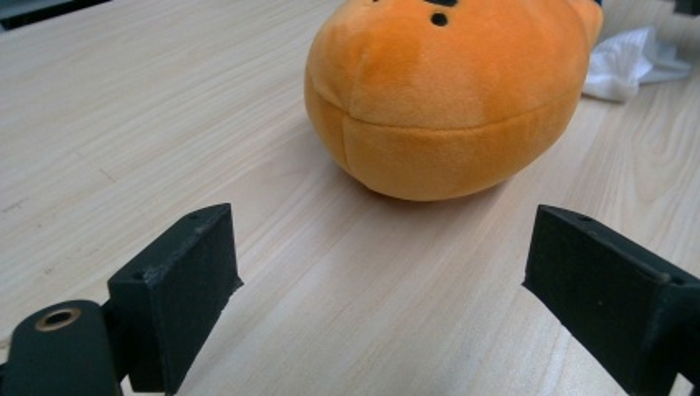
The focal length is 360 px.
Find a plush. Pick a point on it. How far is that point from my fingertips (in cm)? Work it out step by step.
Where the fingertips would meet: at (380, 221), depth ≈ 11.4 cm
Plush: at (443, 81), depth ≈ 13.7 cm
Forward = object depth - fingertip depth = 13.7 - 11.4 = 2.3 cm
Right of the fingertips ≈ 2.6 cm
Down from the fingertips ≈ -5.2 cm
Total distance = √(forward² + right² + down²) = √(2.3² + 2.6² + (-5.2)²) = 6.3 cm
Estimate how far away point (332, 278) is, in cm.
16.8
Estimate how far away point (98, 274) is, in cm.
16.9
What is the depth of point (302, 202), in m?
0.199
